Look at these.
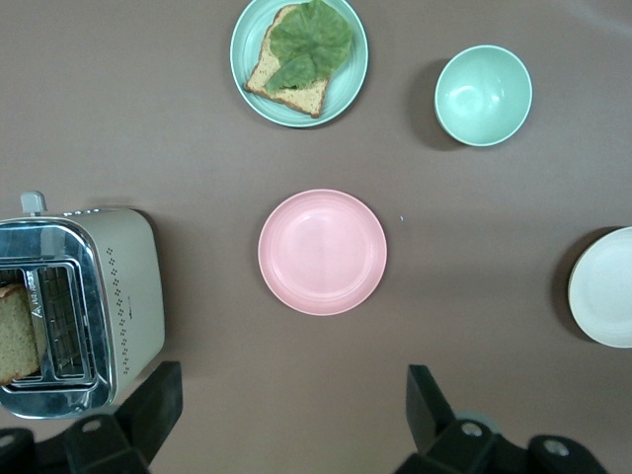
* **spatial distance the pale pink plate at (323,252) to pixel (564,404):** 49 cm
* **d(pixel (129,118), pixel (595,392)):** 89 cm
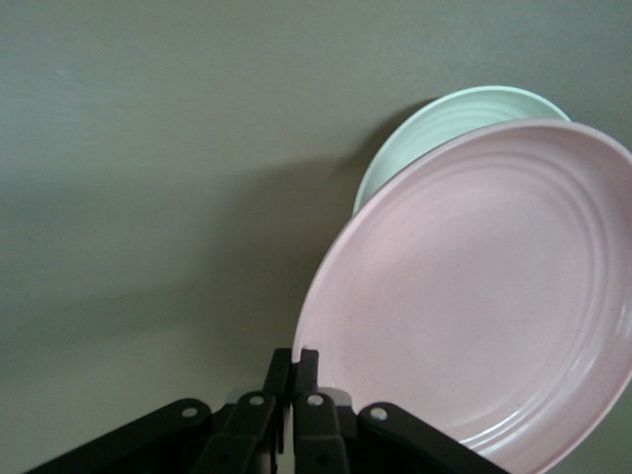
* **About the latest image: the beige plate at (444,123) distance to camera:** 26 cm
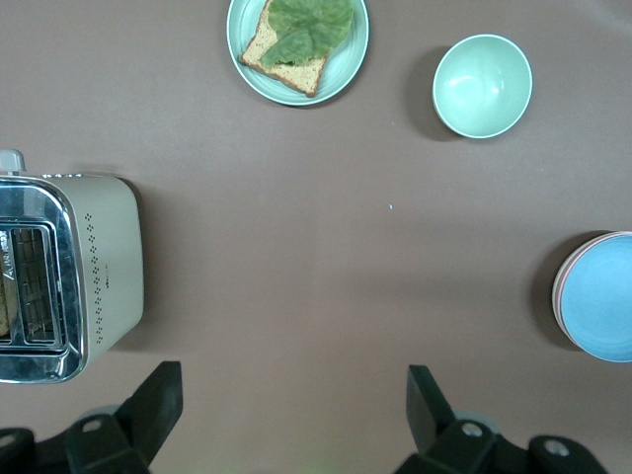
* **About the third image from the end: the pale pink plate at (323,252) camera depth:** 62 cm
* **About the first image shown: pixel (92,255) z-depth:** 44 cm
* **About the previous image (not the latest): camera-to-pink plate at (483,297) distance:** 20 cm
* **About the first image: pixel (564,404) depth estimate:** 65 cm
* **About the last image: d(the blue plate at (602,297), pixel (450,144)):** 34 cm
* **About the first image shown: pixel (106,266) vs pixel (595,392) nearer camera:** pixel (106,266)
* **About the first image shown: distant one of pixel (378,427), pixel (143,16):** pixel (378,427)
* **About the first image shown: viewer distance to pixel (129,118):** 59 cm
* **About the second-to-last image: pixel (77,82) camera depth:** 25 cm
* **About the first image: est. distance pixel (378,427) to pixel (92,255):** 53 cm
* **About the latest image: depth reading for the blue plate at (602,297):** 60 cm
